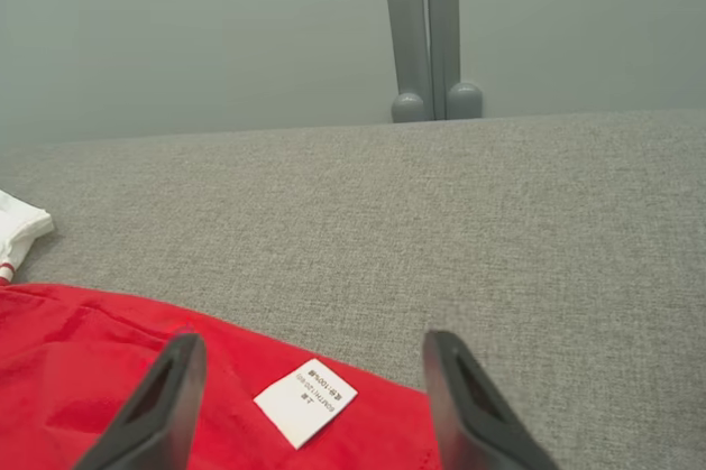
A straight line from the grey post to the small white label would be 0.471 m long.
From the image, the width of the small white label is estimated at 0.029 m.
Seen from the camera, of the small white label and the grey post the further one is the grey post.
